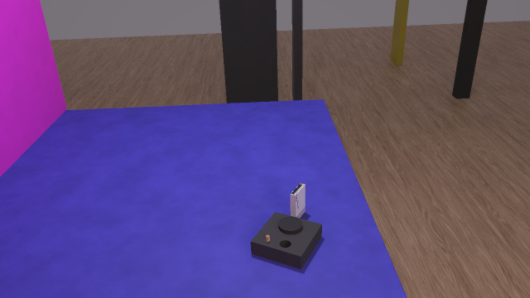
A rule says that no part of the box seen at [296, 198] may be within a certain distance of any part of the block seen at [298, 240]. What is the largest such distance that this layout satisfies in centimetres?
1.4 cm.
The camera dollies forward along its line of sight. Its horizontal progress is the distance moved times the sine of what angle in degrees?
63°.
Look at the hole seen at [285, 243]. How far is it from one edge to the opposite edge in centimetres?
1.8 cm.
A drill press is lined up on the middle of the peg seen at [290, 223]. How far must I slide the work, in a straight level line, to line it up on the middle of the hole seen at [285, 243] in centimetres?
4.4 cm.
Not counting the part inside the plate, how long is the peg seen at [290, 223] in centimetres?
0.7 cm.
